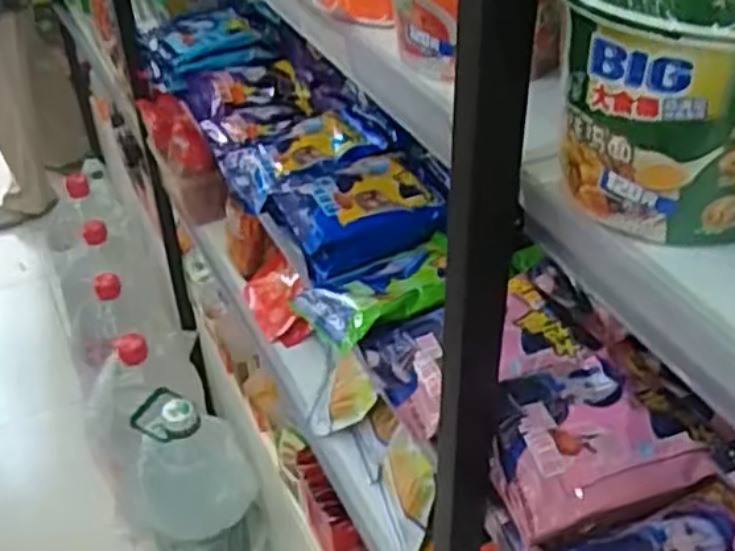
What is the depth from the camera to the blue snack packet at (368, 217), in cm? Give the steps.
Edges: (288, 236), (445, 175)
Physical size across the line of sight ≈ 17.7 cm
Size in the image = √((445 - 288)² + (236 - 175)²) = 168 px
Focal length ≈ 860 px
Depth = focal length × physical size / size in the image = 860 × 17.7 / 168 = 90.6 cm
